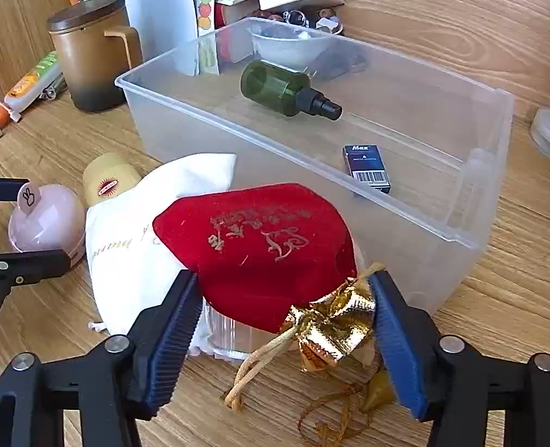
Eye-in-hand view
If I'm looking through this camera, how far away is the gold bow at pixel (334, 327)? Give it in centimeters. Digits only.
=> 10.4
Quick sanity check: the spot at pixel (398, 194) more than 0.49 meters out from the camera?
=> no
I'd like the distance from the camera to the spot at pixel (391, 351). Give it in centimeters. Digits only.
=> 8.7
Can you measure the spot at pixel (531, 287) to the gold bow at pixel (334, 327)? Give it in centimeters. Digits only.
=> 17.5
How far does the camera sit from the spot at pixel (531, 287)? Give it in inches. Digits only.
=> 7.1
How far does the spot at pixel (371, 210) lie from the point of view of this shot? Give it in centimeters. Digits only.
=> 14.6
